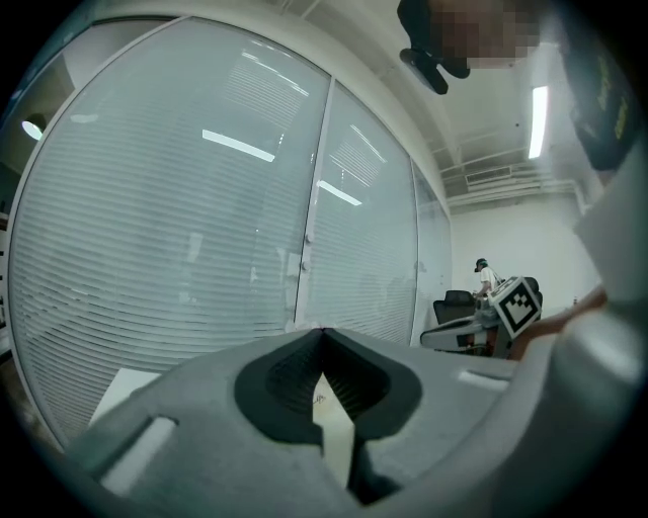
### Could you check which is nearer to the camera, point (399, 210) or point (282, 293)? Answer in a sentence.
The nearer to the camera, of point (399, 210) and point (282, 293), is point (282, 293).

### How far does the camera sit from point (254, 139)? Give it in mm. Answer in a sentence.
From where the picture was taken, point (254, 139) is about 426 mm away.

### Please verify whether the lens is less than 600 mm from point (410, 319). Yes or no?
no

